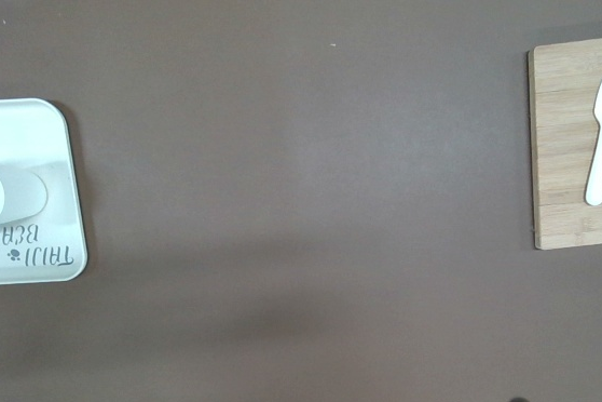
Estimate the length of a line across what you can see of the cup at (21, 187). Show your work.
Actual size ~ 5.6 cm
Edges: (21, 170), (21, 218)
Size in the image = 218 - 170 = 48 px
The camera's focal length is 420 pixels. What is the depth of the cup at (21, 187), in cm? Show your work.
Distance from the camera = focal length * actual size / size in the image = 420 * 5.6 / 48 = 49.0 cm
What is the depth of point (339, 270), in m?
0.535
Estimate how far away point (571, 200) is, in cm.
50.5
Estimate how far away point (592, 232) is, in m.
0.511
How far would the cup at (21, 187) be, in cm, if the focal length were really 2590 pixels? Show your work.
Distance from the camera = focal length * actual size / size in the image = 2590 * 5.6 / 48 = 302.2 cm
